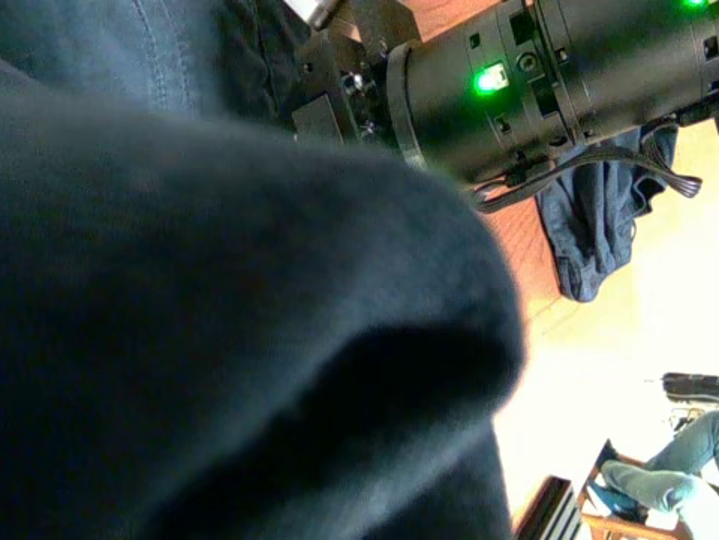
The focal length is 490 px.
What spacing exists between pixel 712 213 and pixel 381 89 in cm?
62.4

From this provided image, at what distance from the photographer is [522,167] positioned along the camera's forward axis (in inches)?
6.32

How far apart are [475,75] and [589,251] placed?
16.05 inches

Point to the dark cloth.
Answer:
(128, 302)

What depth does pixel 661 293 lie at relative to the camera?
68.4 centimetres

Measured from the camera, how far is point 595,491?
1.732m

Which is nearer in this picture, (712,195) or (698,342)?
(712,195)

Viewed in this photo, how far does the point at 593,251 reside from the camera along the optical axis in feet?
1.602

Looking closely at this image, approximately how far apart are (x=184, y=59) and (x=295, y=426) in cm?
18.3

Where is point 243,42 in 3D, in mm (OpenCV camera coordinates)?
(-55, -109, 235)

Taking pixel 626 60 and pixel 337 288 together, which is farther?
pixel 626 60

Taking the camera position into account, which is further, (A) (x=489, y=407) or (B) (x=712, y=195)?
(B) (x=712, y=195)

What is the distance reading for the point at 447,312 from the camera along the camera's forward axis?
84 mm

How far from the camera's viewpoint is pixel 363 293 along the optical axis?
0.262 feet

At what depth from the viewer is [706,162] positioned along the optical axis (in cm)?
58.2

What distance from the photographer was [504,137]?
150 mm

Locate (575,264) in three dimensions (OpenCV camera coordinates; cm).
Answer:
(22.9, -0.5, 50.2)

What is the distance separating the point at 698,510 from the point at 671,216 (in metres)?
1.183
